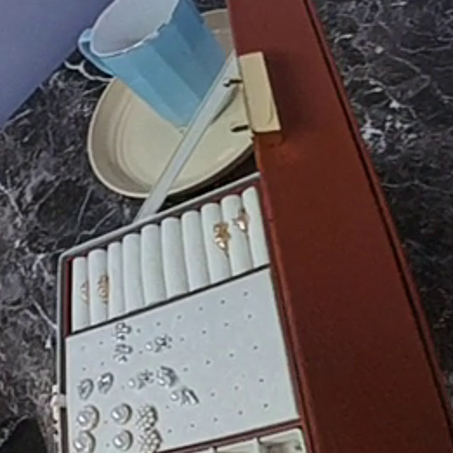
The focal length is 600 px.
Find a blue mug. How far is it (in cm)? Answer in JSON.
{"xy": [150, 40], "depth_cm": 40.6}
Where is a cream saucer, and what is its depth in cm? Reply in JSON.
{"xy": [131, 144], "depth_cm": 52.4}
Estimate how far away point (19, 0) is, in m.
0.66
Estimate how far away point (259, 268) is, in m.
0.33
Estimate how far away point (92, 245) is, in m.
0.39
